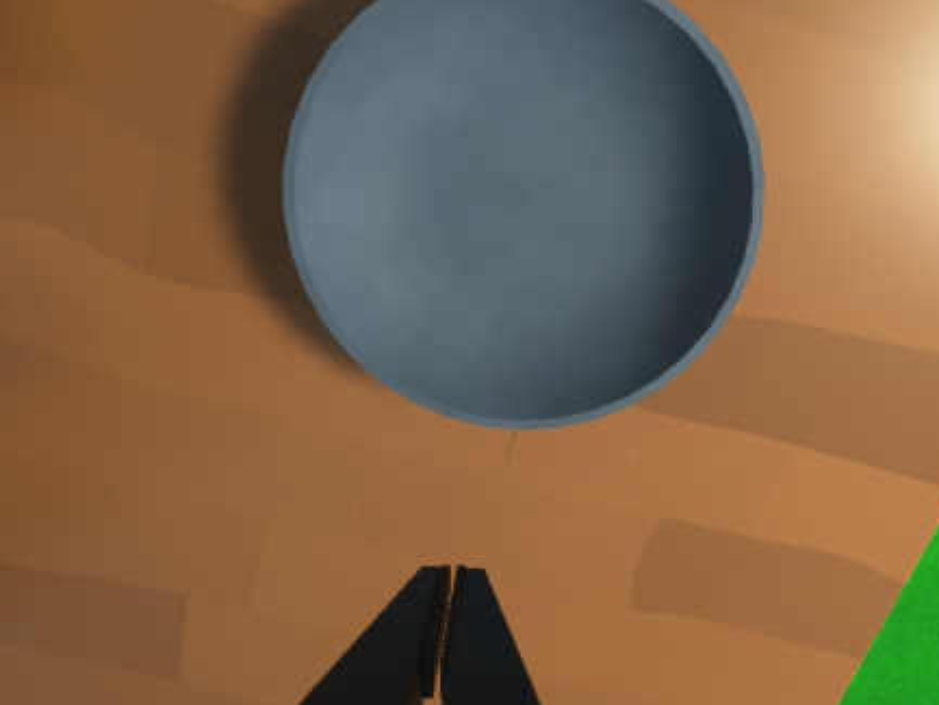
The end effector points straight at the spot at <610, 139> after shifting 1 in to the right and 2 in up.
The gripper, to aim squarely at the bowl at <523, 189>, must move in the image up.
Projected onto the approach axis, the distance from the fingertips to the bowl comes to 5 in.
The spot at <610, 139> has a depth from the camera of 9 in.
